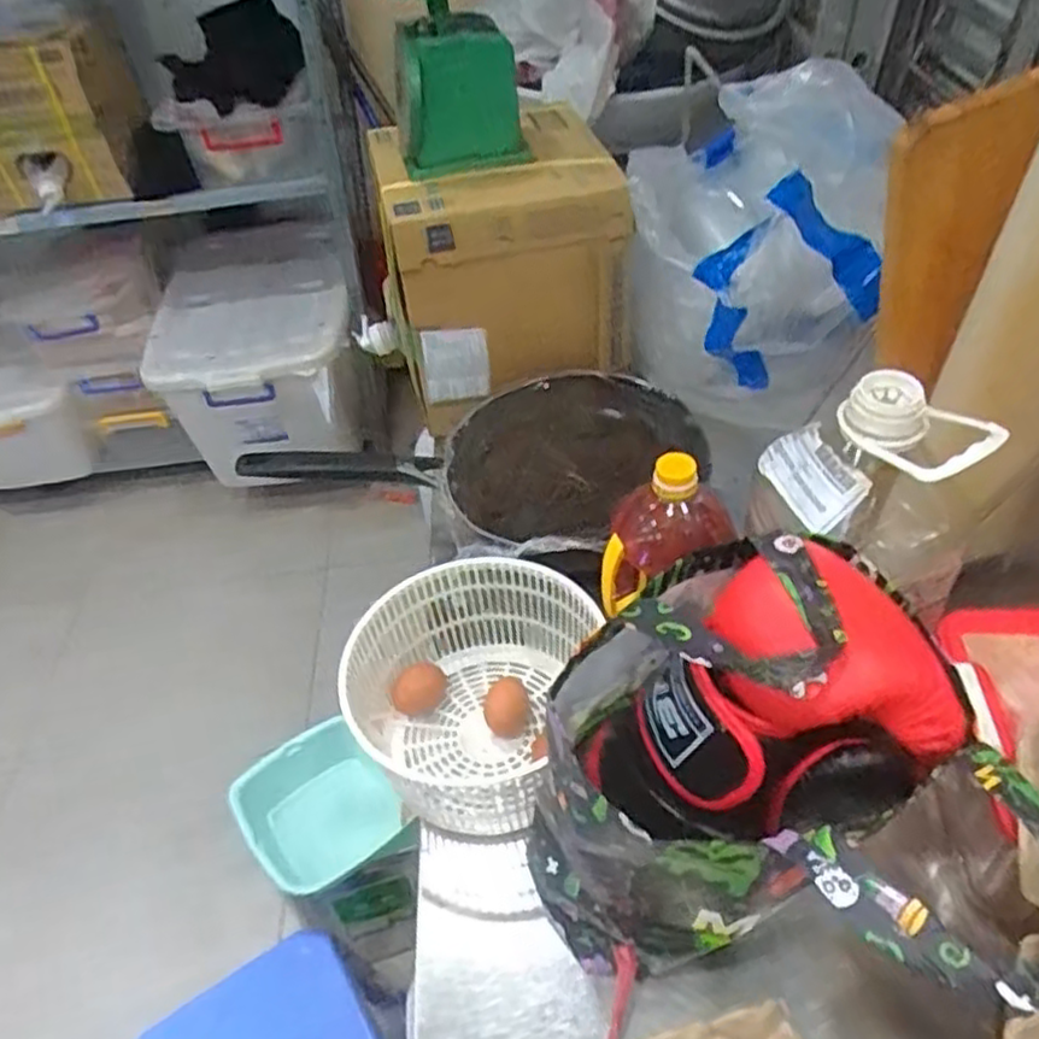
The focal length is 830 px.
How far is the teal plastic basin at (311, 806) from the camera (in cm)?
119.3
